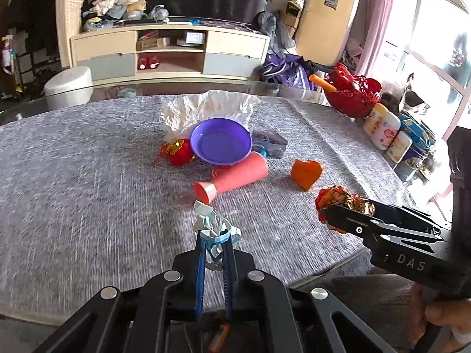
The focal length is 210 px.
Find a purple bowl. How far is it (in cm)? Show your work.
Pixel: (218, 141)
Opposite edges: (190, 141), (251, 141)
Span in pixels = 251 - 190 = 61 px
True span ≈ 7.8 cm
Depth = focal length · true span / span in pixels = 210 · 7.8 / 61 = 26.9 cm
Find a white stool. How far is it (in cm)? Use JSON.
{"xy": [74, 77], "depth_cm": 86.6}
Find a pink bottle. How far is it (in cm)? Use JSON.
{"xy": [251, 169], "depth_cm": 23.9}
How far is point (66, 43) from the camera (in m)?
0.86
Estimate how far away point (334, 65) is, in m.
1.45
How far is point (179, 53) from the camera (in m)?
1.39
